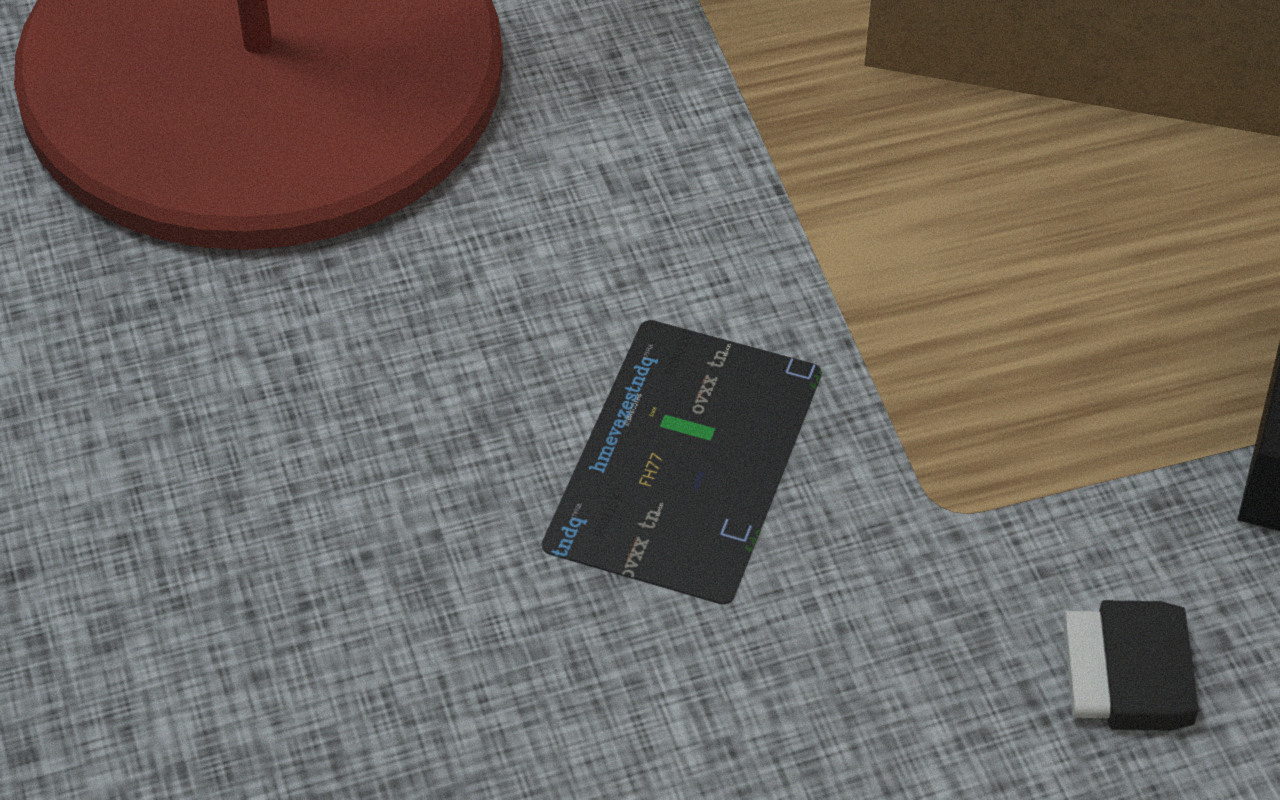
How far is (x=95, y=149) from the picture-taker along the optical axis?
787mm

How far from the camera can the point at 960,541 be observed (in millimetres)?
718

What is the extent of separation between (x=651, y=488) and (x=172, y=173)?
0.17 metres

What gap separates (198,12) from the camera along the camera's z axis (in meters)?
0.82

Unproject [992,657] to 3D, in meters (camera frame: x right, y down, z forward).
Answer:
(0.091, 0.067, 0.695)

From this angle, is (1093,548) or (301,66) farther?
(301,66)

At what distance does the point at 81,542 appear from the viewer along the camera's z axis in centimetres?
71.6

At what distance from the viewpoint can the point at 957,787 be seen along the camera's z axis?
671 mm

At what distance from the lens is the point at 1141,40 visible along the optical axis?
796mm

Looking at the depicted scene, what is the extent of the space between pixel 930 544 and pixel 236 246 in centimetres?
22.0

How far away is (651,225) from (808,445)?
9.2cm

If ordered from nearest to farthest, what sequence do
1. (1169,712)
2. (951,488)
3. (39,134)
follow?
(1169,712) → (951,488) → (39,134)

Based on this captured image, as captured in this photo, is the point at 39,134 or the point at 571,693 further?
the point at 39,134

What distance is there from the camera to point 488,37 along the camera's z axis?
0.82 metres

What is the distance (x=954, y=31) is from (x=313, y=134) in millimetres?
195

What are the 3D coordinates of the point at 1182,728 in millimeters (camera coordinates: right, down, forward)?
(138, 84, 683)

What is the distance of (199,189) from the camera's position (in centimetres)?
77.7

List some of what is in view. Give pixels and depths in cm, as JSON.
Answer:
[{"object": "plug", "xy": [1131, 665], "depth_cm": 68.4}]
